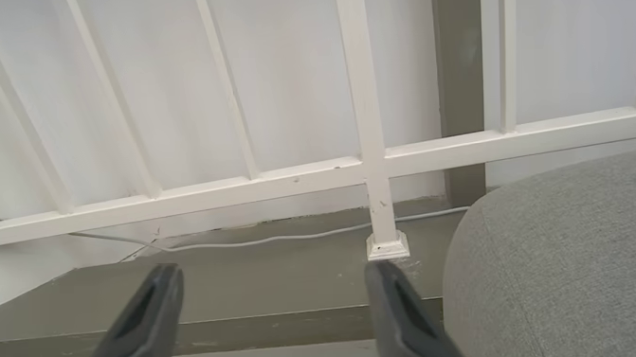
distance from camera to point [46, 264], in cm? Point [46, 264] sits about 98.1 centimetres away.
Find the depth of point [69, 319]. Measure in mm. I'd say 826 millimetres.
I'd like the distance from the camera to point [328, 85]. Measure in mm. The camera is 957 millimetres from point [328, 85].
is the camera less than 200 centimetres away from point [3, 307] Yes
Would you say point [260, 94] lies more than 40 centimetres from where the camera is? Yes
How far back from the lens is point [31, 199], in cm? Depth: 93.2 centimetres.
